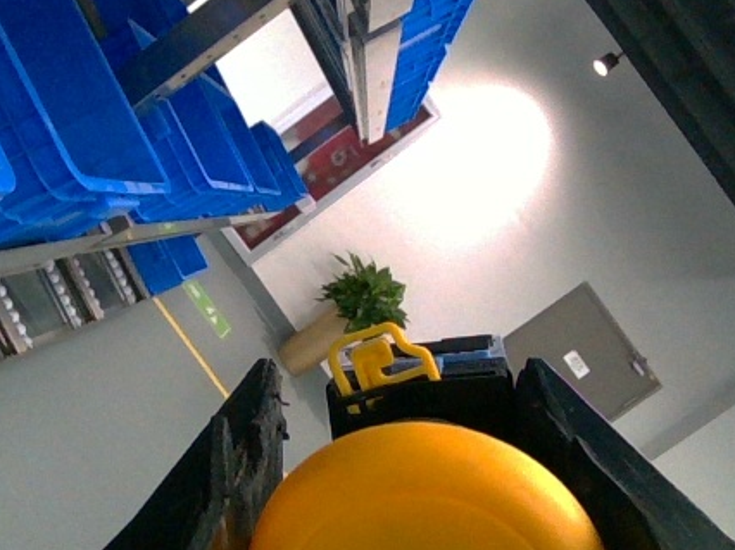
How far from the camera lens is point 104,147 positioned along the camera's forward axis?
83.4 cm

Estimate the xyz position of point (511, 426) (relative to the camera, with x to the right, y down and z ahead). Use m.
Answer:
(0.019, 0.020, 0.092)

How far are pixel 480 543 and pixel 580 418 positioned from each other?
2.2 cm

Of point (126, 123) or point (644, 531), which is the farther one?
point (126, 123)

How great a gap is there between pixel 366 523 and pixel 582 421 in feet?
0.097

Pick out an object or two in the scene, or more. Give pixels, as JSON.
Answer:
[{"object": "red banner", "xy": [335, 154]}, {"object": "white label", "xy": [577, 362]}]

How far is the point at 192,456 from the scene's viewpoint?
0.076 meters

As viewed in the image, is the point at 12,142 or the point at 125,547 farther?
the point at 12,142

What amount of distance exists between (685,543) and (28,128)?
0.572 meters

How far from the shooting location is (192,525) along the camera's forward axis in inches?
2.63

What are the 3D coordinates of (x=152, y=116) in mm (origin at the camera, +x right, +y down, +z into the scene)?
(-332, -245, 1033)

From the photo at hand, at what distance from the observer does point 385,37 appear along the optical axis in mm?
988

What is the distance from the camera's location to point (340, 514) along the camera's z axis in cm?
7.0

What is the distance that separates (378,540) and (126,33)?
114.0 centimetres

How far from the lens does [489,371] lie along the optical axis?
0.095 m

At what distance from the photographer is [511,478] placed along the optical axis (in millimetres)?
71

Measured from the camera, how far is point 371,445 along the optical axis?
7.4cm

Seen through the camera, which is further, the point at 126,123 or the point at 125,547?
the point at 126,123
